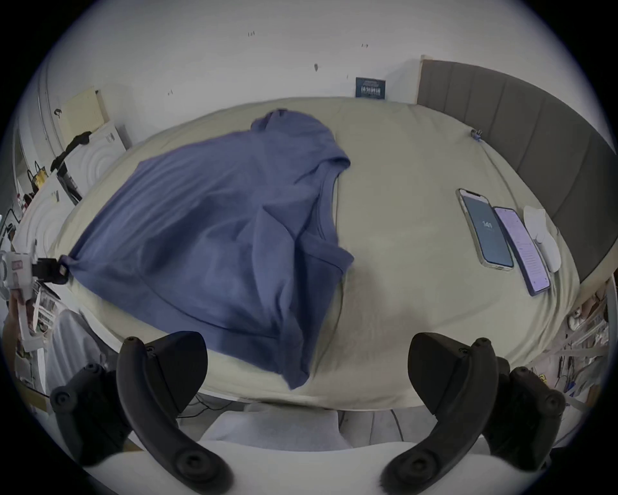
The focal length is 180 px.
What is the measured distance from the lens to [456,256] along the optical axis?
0.546ft

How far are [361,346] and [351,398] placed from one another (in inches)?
1.80

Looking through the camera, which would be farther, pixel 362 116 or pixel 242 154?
pixel 362 116

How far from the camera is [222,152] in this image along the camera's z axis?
33.1cm

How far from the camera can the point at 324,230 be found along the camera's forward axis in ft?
0.642

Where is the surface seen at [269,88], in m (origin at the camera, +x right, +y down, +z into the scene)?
(-0.239, -0.949, 0.805)

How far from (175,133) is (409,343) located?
3.600 ft

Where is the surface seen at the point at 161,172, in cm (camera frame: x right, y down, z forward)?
(-36.5, -18.6, 33.0)

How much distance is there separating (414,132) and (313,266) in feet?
1.487

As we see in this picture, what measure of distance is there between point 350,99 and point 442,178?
0.737 m

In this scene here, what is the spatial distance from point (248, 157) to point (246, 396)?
360mm

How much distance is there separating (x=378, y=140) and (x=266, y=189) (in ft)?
0.873

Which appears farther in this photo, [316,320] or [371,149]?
[371,149]

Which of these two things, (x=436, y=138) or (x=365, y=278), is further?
(x=436, y=138)

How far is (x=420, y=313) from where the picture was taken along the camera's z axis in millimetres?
139

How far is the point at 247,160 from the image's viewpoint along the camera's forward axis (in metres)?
0.300

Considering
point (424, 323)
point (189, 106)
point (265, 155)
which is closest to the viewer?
point (424, 323)

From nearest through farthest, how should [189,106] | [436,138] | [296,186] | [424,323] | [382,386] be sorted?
[382,386] → [424,323] → [296,186] → [436,138] → [189,106]

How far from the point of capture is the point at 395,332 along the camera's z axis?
0.133 metres

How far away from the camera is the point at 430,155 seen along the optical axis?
0.293 metres

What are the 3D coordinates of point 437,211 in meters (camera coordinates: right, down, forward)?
(0.175, -0.049, 0.206)

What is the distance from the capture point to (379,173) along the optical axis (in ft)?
0.846

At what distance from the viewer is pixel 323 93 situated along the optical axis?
2.722 ft
